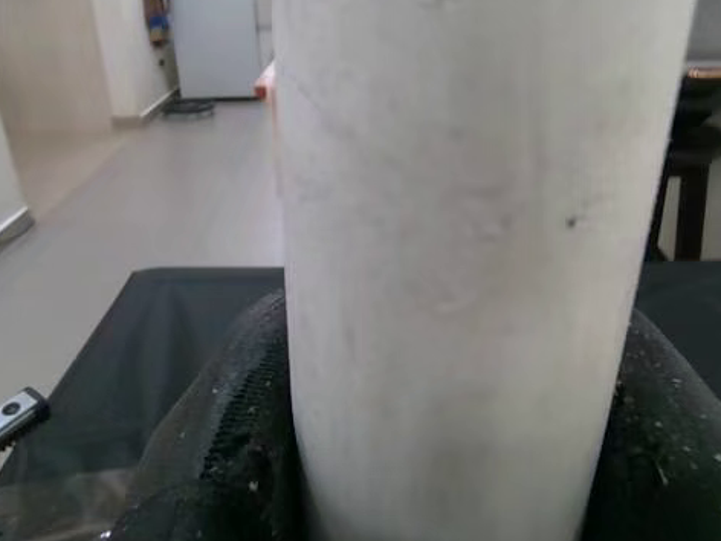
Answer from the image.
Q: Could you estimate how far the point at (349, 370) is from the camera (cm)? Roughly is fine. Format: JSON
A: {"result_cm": 6}
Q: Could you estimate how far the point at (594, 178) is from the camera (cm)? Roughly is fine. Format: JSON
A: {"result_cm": 5}
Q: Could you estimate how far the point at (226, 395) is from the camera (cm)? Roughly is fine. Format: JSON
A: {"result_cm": 7}
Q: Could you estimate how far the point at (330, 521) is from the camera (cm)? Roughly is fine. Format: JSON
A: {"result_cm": 6}
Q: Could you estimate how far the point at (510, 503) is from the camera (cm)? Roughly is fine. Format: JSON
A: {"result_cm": 6}
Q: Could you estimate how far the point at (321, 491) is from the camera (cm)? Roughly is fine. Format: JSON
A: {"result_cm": 6}
